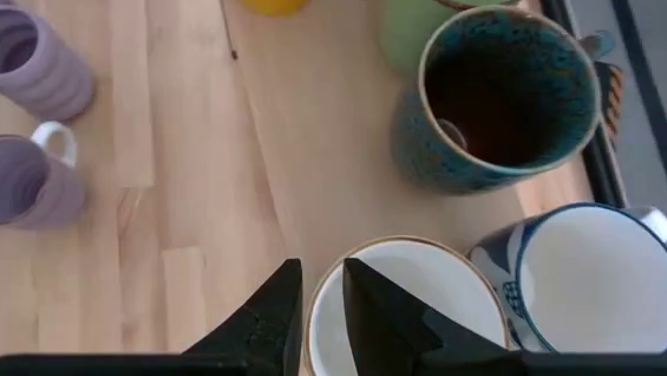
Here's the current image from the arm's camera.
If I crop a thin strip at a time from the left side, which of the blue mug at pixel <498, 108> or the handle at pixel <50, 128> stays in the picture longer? The blue mug
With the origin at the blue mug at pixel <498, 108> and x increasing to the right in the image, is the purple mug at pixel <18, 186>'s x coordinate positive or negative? Negative
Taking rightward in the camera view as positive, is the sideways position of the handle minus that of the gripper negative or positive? Negative
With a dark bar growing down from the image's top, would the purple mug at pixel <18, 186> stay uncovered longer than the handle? Yes
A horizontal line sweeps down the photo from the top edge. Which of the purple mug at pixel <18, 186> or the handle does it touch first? The handle
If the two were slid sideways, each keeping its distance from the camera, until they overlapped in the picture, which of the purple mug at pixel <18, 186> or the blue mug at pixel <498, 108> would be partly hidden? The purple mug
